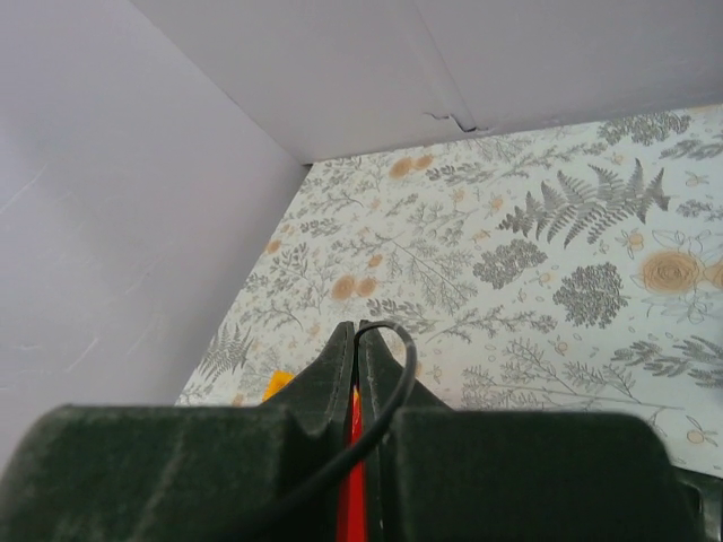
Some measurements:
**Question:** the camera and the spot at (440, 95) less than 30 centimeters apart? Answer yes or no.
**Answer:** no

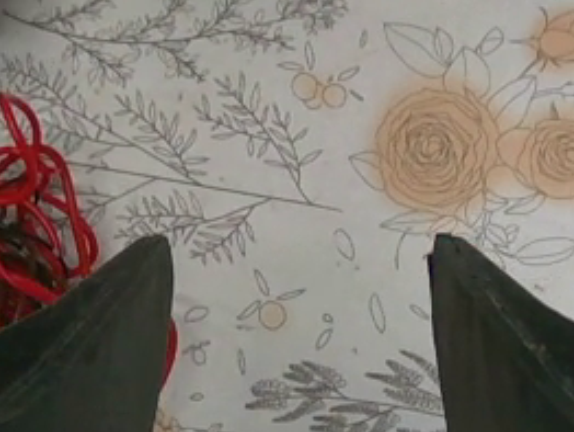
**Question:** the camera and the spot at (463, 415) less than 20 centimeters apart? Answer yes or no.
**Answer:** yes

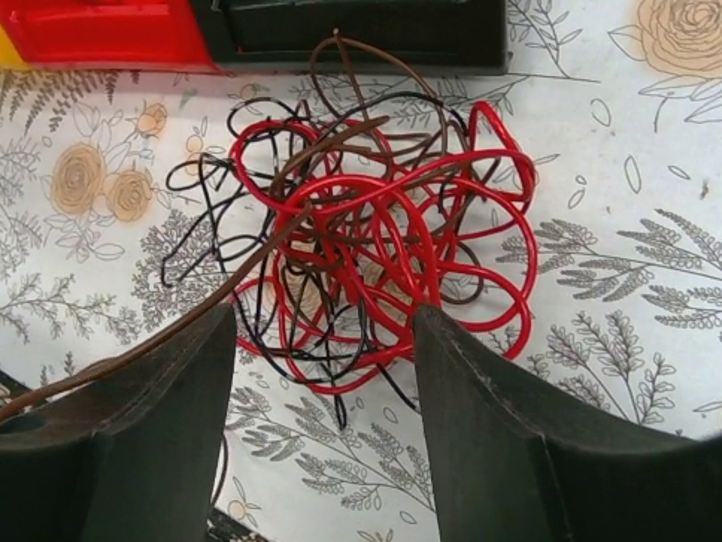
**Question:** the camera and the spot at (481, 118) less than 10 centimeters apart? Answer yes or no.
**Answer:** no

